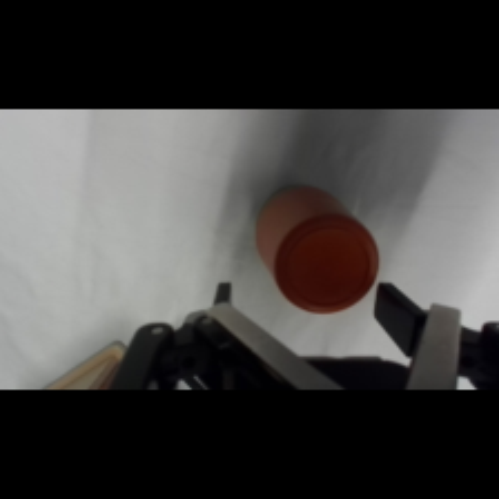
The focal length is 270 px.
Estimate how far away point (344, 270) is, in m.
0.16
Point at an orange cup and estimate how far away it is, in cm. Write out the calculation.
Location: (321, 259)
Endpoints: (278, 287), (350, 214)
Apparent span = sqrt((350 - 278)**2 + (287 - 214)**2) = 103 px
True span ~ 6.1 cm
Depth = focal length * true span / apparent span = 270 * 6.1 / 103 = 16.0 cm
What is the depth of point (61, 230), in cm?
24.5
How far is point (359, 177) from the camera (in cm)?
22.5
